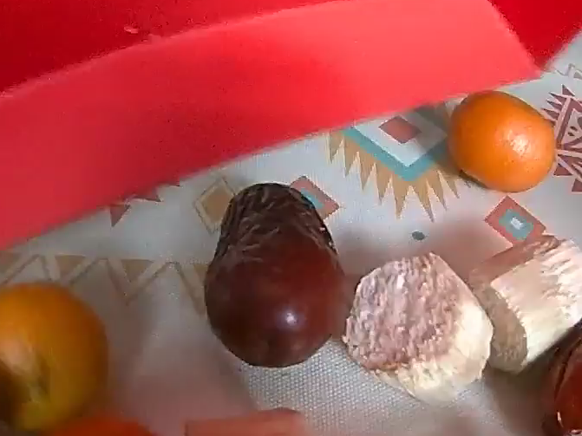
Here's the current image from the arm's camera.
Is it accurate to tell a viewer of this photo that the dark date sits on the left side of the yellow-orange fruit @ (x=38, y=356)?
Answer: no
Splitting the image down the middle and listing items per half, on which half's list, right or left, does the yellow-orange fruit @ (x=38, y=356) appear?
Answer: left
